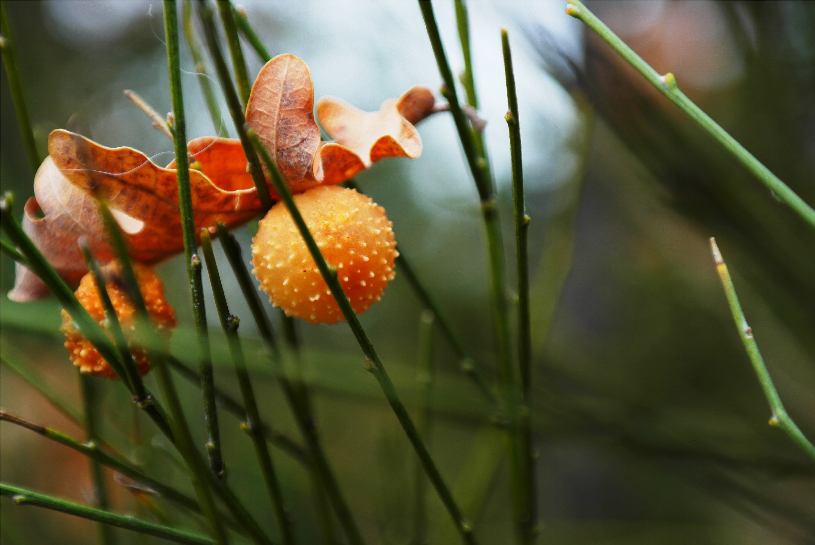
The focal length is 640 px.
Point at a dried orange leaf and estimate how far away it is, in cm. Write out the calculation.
Position in the image: (126, 203)
Edges: (23, 225), (248, 175)
Span in the image = sqrt((248 - 23)^2 + (225 - 175)^2) = 230 px
Real span: about 2.9 cm
Distance = focal length * real span / span in the image = 640 * 2.9 / 230 = 8.1 cm
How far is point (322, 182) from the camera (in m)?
0.08
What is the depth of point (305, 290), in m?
0.08
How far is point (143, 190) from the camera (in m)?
0.08
